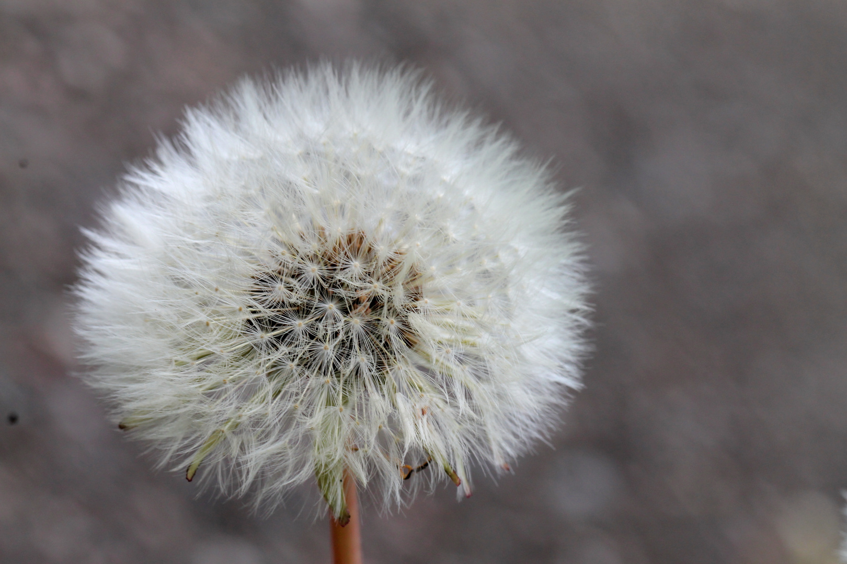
Along the camera's viewing axis, the dandelion seed is 8.1 centimeters out.
Going straight from the dandelion seed seen at 334,293 to the surface at 440,439 covers 1.5 centimeters.
A string stretched from the surface at 469,443 to the surface at 203,134 would measure 3.8 centimeters.
